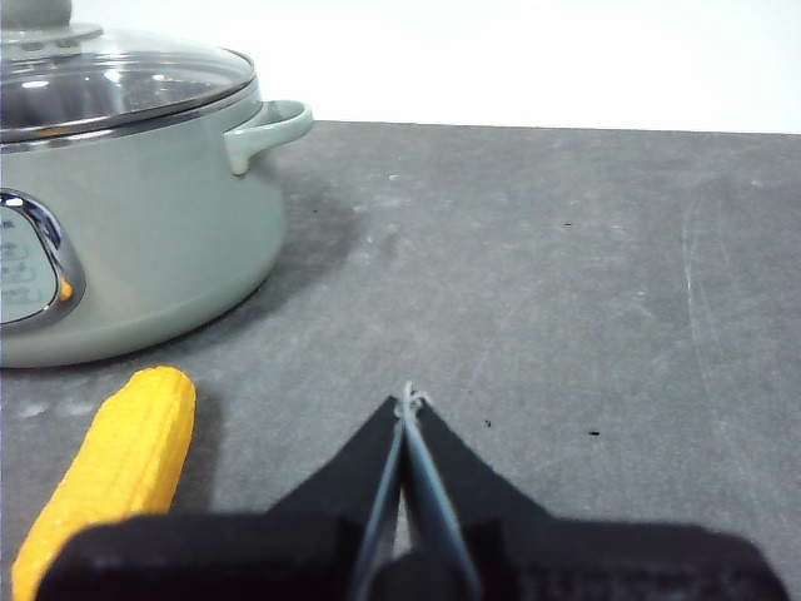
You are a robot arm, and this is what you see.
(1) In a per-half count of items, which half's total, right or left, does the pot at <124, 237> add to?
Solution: left
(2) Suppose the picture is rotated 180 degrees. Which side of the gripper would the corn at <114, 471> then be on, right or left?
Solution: right
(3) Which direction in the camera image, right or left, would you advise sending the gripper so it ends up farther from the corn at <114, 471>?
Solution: right
